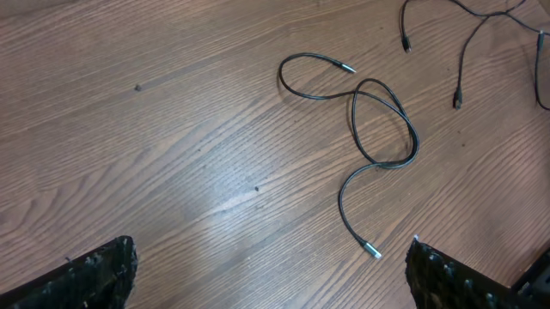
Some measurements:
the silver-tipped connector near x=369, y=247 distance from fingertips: 38.3 centimetres.
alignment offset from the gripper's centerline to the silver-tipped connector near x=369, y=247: Right 14.6 centimetres, down 24.7 centimetres.
